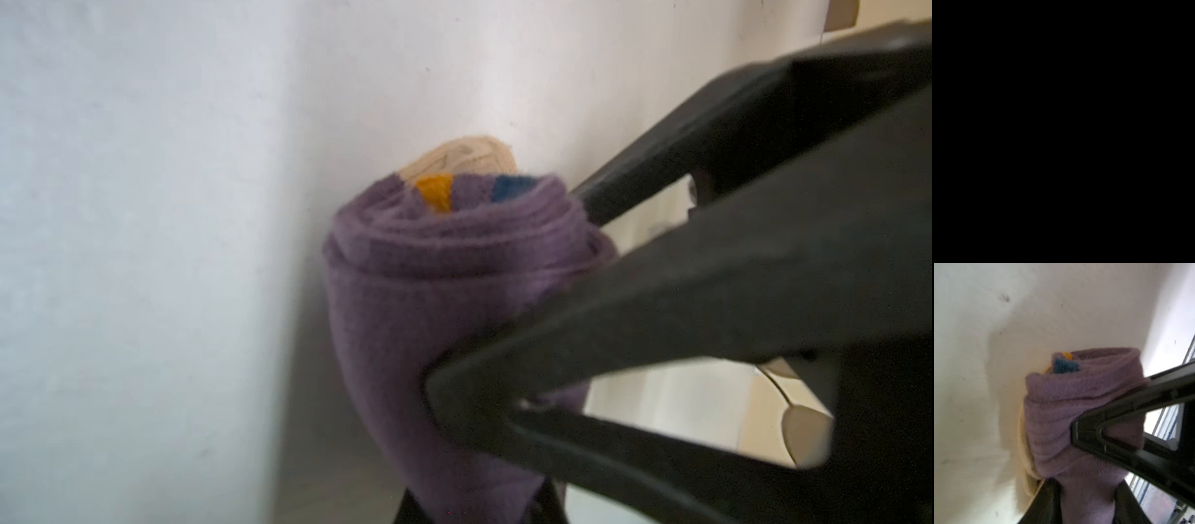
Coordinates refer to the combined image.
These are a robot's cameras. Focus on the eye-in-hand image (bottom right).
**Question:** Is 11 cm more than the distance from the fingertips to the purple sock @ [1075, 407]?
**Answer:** Yes

